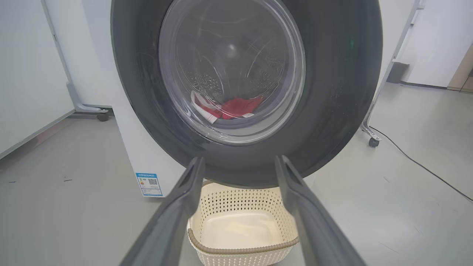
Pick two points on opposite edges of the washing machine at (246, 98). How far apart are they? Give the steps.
Actual size ≈ 44.3 cm
Edges: (111, 98), (372, 98)
Size in the image = 372 - 111 = 261 px
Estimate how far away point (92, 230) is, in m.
0.426
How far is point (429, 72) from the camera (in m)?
1.748
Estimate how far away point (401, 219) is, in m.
0.549
